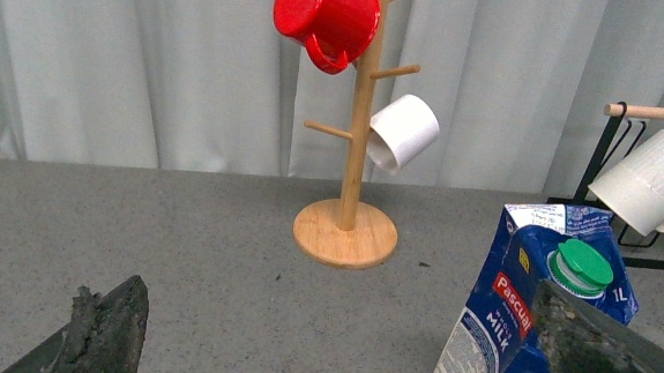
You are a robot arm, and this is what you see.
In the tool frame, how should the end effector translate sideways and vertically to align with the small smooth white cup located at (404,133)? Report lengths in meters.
Right 0.110 m and down 0.111 m.
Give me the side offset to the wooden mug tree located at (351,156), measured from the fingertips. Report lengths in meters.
Right 0.054 m.
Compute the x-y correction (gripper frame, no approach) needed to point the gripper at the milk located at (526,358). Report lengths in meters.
Right 0.124 m and down 0.140 m.
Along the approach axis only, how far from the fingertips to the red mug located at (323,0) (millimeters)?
325 mm.
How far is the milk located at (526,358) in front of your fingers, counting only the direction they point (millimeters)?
107 mm.
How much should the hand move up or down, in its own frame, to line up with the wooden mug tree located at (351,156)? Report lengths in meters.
Down 0.139 m.
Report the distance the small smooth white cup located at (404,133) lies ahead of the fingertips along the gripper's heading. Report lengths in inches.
15.4 in.
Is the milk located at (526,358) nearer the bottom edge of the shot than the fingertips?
Yes.
